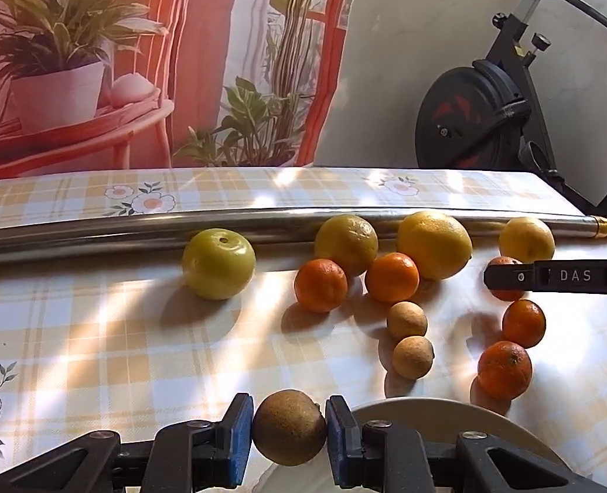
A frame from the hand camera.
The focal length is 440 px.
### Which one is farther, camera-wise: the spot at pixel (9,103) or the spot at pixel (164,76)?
the spot at pixel (164,76)

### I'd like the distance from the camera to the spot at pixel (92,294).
26.5 centimetres

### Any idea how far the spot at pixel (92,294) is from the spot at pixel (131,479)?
20.8 centimetres

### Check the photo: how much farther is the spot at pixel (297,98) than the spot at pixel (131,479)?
86.6 centimetres

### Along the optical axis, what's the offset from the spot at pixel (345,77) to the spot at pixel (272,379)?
-118.1 centimetres

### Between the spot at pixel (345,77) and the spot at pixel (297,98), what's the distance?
55.5 centimetres

